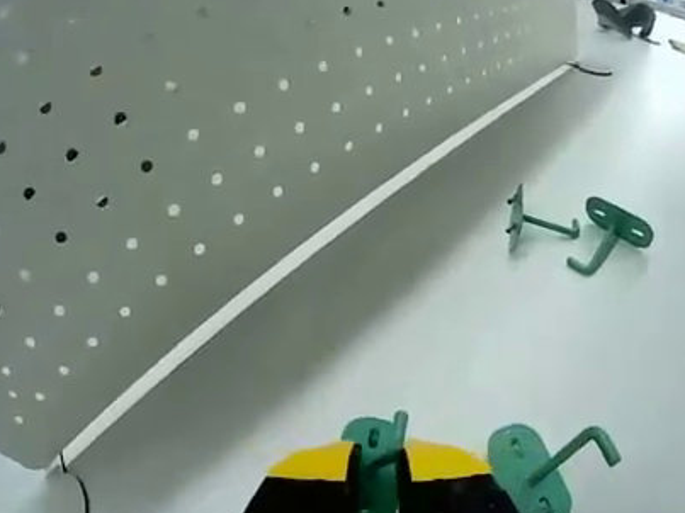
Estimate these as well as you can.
The range from the camera to the point at column 315, row 106 is 7.2 inches.
Straight-line distance, the point at column 177, row 413 to the point at column 215, row 316: 2.4 inches.
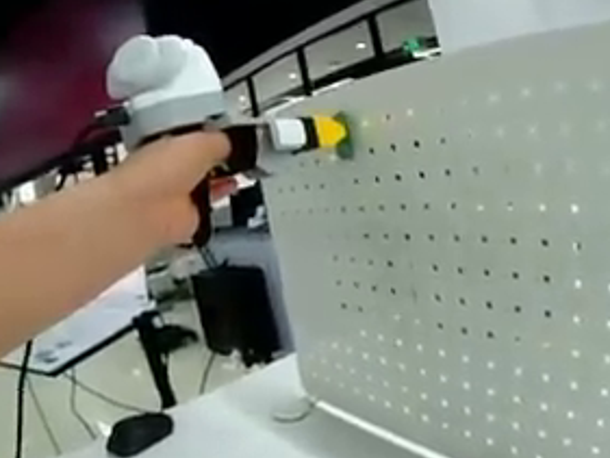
The range from the camera to the point at column 541, row 92 is 10.4 inches.
Straight-line distance, the point at column 120, row 385 to the point at column 153, row 196: 111.6 inches.
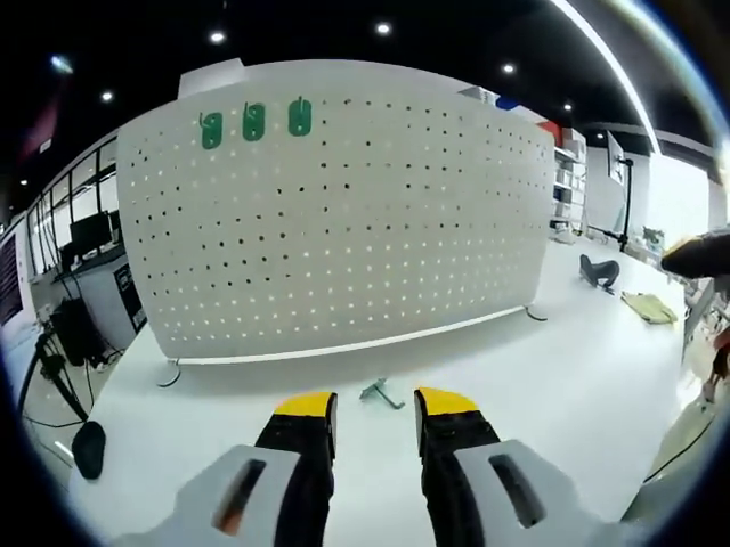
The range from the camera to the point at column 387, row 135 is 9.7 inches.
Straight-line distance, the point at column 554, row 409 to the point at column 463, row 272: 9.8 inches.
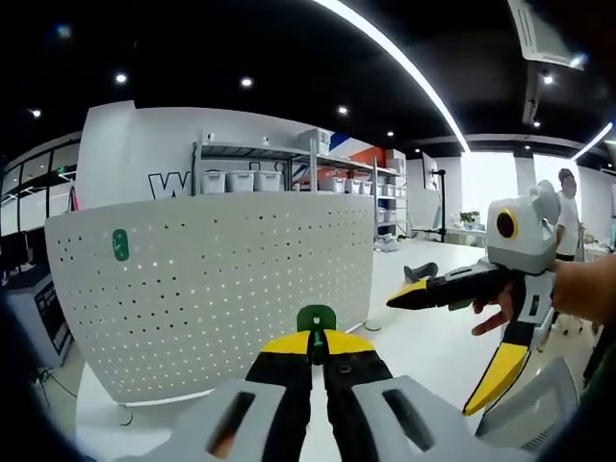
The range from the camera to the point at column 368, row 175 is 166.7 inches.
Straight-line distance, the point at column 452, row 177 to the point at column 390, row 163: 75.4 inches.
